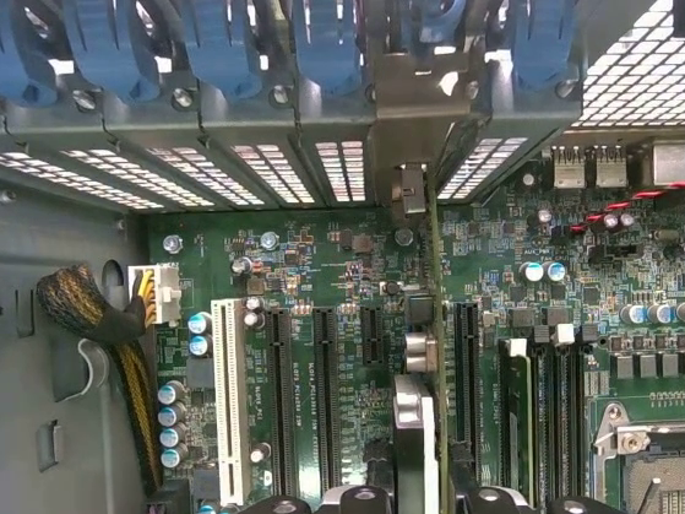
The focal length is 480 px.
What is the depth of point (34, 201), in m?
0.148
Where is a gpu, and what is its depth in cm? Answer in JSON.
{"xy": [414, 425], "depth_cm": 13.3}
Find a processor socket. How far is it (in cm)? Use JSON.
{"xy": [668, 474], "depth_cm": 21.7}
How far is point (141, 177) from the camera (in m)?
0.143
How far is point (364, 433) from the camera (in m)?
0.214
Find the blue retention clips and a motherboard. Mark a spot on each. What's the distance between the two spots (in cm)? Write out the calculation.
Blue retention clips: pixel (232, 50), depth ≈ 8.9 cm
Motherboard: pixel (330, 264), depth ≈ 21.2 cm
Offset in the image plane ≈ 3.1 cm
Depth offset = 21.2 - 8.9 = 12.3 cm
Straight-line distance = √(offset in the image plane² + depth offset²) = √(3.1² + 12.3²) = 12.7 cm
